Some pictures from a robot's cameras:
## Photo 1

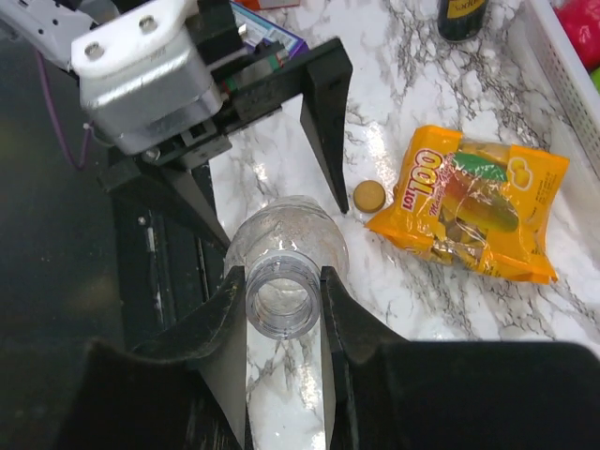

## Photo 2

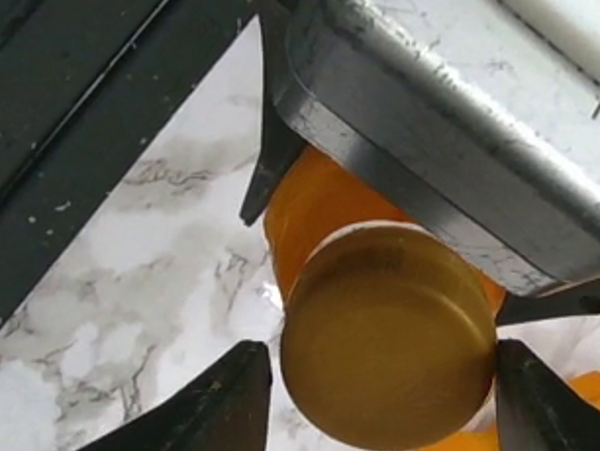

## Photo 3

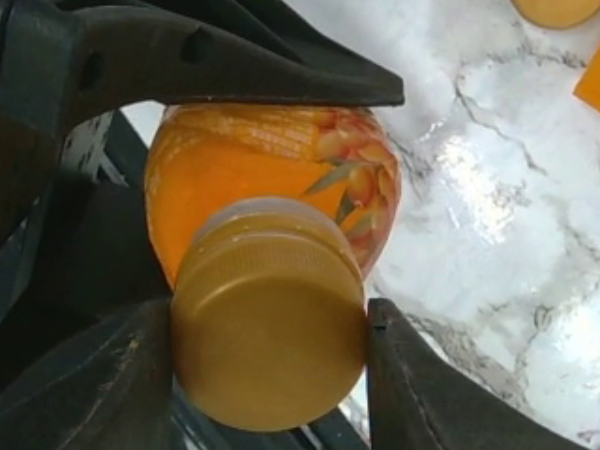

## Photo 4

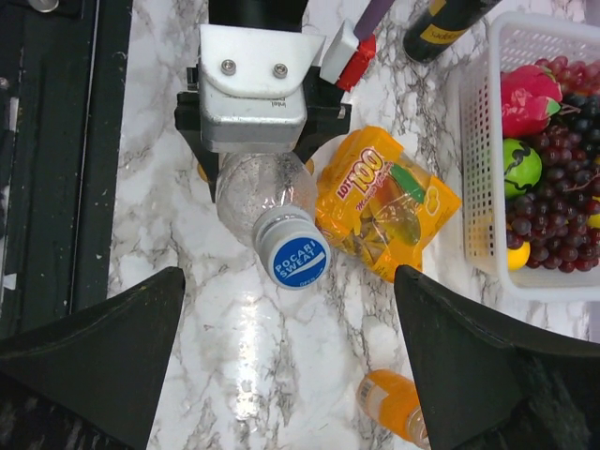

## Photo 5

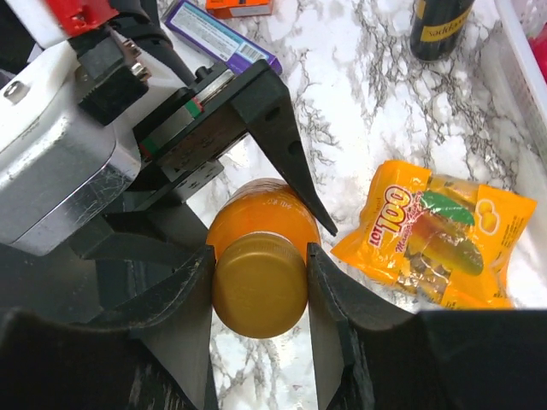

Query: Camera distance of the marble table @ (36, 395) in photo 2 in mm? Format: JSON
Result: {"result_mm": 380}
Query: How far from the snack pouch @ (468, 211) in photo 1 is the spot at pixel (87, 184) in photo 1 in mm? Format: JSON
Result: {"result_mm": 545}
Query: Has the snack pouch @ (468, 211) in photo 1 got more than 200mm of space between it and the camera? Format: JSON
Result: {"result": true}
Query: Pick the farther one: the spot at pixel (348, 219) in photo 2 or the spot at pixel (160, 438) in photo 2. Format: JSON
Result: {"result": "spot at pixel (348, 219) in photo 2"}
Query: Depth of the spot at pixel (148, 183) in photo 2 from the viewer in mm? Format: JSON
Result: {"result_mm": 397}
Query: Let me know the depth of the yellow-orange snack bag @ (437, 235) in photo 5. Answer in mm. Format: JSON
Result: {"result_mm": 341}
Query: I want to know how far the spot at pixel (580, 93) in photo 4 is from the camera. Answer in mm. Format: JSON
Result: {"result_mm": 499}
